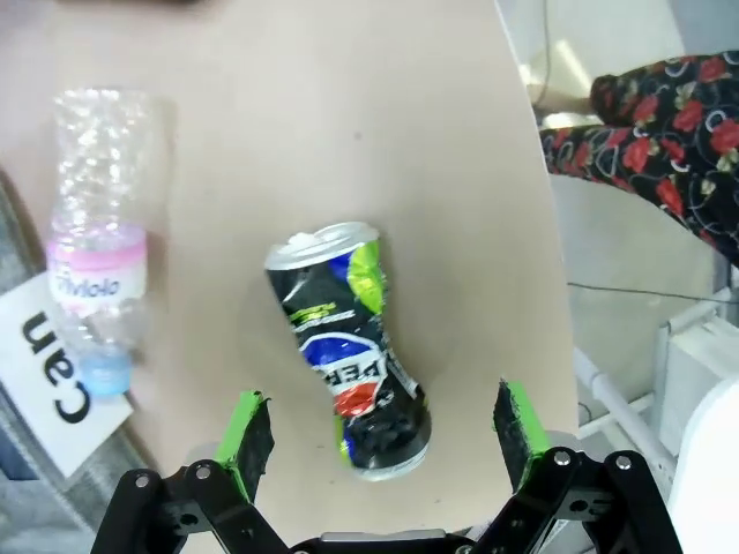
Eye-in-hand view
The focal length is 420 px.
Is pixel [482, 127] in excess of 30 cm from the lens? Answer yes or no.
no
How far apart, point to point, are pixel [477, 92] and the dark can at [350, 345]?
14.6 cm
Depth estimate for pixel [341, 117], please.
20.3 cm
